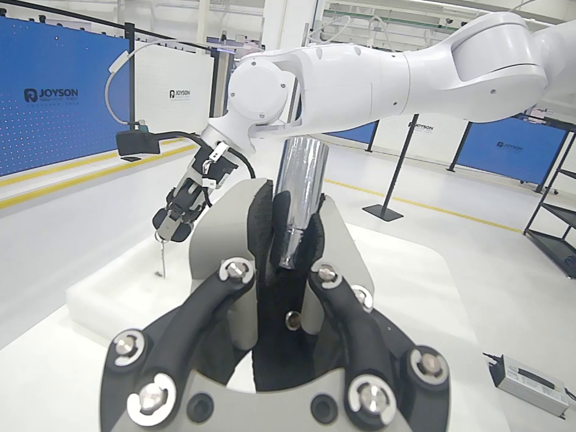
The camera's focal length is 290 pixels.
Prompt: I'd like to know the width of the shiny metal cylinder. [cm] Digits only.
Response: 1.8

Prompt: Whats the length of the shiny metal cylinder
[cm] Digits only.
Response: 5.6

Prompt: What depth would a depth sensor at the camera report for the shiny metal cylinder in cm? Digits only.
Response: 12.2

